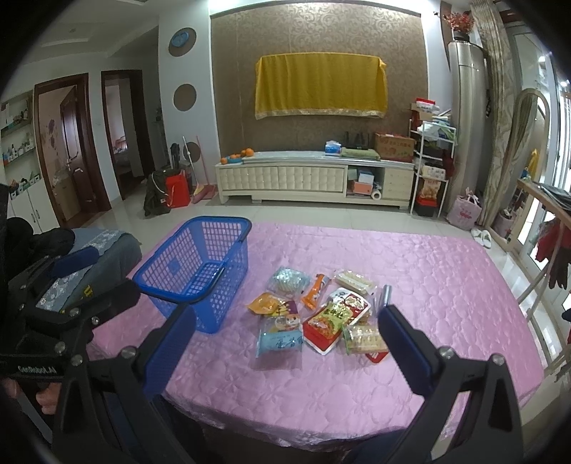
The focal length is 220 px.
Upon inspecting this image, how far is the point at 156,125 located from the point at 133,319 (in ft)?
11.425

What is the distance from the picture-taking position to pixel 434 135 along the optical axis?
1242mm

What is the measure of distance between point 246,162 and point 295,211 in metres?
0.578

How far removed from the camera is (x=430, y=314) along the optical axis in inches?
14.50

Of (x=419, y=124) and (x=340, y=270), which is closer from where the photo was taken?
(x=340, y=270)

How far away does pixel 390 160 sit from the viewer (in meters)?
1.532

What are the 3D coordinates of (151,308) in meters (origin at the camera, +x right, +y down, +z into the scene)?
(-0.314, 0.152, 0.421)

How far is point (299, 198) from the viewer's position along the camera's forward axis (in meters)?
1.801

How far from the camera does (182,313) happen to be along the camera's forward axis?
0.092 meters

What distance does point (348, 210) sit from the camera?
5.578 ft

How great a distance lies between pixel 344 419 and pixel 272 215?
5.095 ft

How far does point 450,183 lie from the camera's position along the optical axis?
139.8cm

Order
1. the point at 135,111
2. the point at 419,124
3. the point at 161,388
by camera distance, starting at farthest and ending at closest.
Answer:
the point at 135,111 → the point at 419,124 → the point at 161,388

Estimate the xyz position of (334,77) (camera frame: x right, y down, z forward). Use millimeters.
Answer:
(397, -1369, 1403)

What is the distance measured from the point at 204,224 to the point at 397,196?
5.355 feet

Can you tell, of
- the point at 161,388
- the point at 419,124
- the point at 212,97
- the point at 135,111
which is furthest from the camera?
the point at 135,111

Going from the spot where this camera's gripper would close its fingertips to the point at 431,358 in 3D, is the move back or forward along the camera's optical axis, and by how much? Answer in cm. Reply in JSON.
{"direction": "back", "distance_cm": 6.9}

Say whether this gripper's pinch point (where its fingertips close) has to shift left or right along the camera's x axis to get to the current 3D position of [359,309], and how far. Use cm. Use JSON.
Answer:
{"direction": "right", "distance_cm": 13.5}

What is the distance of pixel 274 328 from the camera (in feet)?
1.144

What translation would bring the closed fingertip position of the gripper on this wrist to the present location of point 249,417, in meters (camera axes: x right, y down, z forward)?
(-0.056, 0.220, 0.112)

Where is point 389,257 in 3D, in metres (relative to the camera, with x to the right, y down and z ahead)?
(0.274, 0.039, 0.539)

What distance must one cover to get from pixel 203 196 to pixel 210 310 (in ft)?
6.656

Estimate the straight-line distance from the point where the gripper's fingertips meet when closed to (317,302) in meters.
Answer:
0.299

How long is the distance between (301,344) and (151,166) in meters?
3.867

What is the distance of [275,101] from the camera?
5.250 feet

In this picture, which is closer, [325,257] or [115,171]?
[325,257]

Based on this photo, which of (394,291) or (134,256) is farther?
(134,256)
